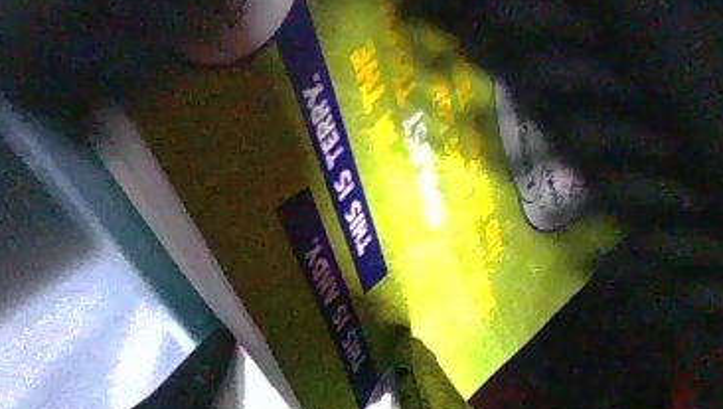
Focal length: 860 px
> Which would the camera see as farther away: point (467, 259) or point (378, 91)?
point (467, 259)
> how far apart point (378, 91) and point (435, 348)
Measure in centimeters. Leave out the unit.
5.0
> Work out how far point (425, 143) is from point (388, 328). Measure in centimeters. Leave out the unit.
3.1
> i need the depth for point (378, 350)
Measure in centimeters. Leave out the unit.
13.6
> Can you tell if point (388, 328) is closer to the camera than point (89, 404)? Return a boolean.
true
